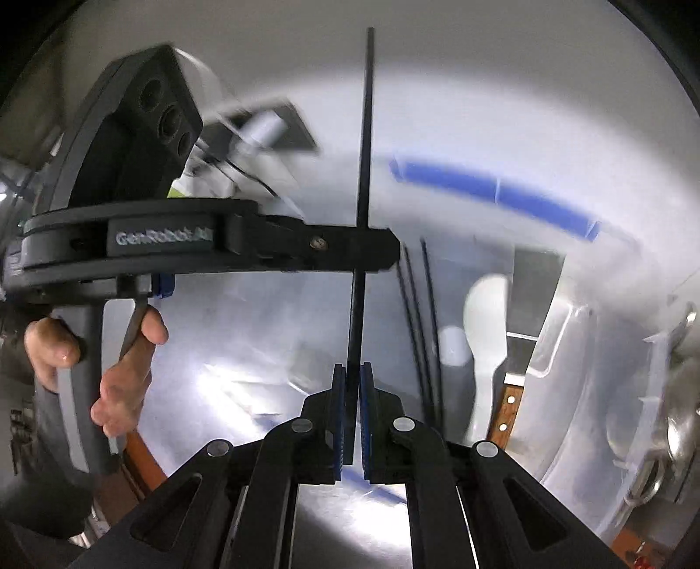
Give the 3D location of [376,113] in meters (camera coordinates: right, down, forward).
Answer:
(0.027, -0.177, 0.206)

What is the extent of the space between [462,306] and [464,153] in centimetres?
17.4

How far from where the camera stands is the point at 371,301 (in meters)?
0.343

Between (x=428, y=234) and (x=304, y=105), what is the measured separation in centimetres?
22.4

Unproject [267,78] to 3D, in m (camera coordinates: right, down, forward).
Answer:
(-0.087, -0.243, 0.207)

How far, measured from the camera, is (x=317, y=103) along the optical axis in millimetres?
225

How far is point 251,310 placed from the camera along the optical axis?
1.322 ft

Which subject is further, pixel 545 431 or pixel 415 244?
pixel 415 244

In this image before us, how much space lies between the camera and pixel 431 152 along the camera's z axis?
22.0cm

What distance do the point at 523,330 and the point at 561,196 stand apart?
5.19 inches

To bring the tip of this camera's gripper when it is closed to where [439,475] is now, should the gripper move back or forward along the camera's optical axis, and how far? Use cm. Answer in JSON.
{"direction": "back", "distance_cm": 7.6}

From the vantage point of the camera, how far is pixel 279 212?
441 millimetres

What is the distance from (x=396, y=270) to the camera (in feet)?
1.123

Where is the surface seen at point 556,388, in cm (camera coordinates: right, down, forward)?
(24.0, 9.9, 23.0)

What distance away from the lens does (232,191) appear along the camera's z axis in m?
0.498

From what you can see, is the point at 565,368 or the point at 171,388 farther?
the point at 171,388

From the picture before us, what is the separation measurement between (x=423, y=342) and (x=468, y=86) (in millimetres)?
267

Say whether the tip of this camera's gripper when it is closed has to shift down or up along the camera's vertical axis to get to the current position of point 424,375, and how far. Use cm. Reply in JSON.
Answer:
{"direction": "down", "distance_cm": 4.8}

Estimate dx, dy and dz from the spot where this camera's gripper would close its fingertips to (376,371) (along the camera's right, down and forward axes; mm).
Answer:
(33, 46, 186)

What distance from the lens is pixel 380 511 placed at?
0.841 ft

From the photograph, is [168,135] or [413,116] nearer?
[168,135]

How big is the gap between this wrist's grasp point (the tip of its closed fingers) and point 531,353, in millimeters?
199

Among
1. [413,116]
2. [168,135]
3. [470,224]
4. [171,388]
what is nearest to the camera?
[168,135]

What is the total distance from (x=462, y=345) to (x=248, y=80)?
1.308 feet

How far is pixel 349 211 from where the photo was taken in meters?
0.377

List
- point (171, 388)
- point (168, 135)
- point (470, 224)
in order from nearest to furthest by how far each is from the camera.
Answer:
point (168, 135), point (470, 224), point (171, 388)

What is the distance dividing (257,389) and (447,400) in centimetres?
25.6
